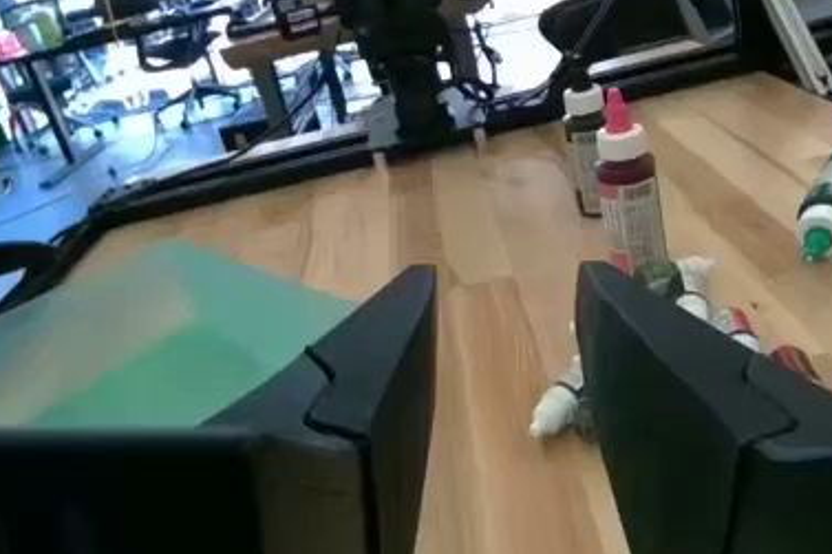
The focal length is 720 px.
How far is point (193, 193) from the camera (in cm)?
76.4
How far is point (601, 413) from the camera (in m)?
0.09
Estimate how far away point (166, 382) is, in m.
0.46
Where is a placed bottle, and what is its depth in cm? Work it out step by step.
Position in the image: (630, 201)
Opposite edges: (613, 88), (640, 267)
Span in the image = √((640 − 613)² + (267 − 88)²) = 181 px
True span ≈ 10.7 cm
Depth = focal length × true span / span in the image = 720 × 10.7 / 181 = 42.6 cm
